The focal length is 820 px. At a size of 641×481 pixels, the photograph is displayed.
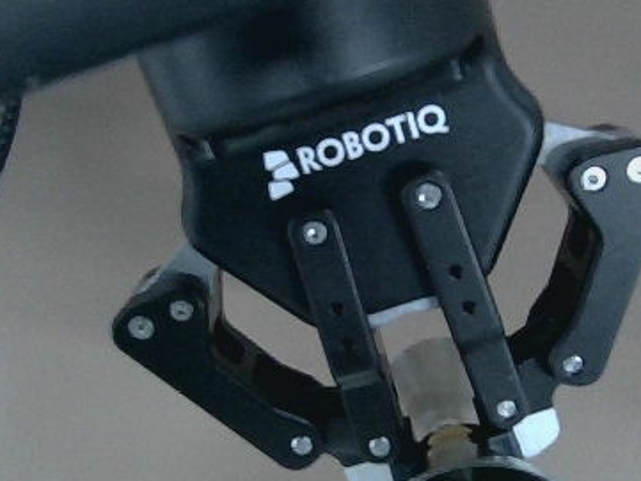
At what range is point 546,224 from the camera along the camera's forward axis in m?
0.392

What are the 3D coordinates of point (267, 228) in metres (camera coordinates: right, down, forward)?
(-0.011, -0.002, 0.173)

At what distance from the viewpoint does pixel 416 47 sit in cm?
15.0

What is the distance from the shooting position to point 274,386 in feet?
0.642

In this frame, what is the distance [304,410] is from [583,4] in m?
0.294

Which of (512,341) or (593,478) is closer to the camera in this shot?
(512,341)

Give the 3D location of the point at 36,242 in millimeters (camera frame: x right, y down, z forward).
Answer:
(-136, 1, 405)

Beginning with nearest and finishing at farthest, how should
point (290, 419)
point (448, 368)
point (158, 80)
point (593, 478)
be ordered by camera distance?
point (158, 80) < point (290, 419) < point (448, 368) < point (593, 478)

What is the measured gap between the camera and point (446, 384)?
0.217 meters

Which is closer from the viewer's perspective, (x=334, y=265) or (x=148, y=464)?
(x=334, y=265)

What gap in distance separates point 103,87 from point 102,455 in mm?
177

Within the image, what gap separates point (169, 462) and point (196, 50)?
0.281 m

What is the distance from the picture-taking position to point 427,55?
0.151m

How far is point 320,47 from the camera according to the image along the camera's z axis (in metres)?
0.147

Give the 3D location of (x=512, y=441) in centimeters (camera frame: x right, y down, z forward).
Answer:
(4.6, 4.8, 19.3)

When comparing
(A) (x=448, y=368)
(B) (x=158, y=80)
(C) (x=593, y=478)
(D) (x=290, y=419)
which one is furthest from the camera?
(C) (x=593, y=478)

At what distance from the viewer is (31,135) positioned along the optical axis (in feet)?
1.350

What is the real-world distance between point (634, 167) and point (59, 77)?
4.85 inches

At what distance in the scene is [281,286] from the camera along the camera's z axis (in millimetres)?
179

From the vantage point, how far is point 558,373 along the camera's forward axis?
18.6 cm

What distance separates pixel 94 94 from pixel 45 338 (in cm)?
12.0

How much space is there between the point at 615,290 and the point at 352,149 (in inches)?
2.65
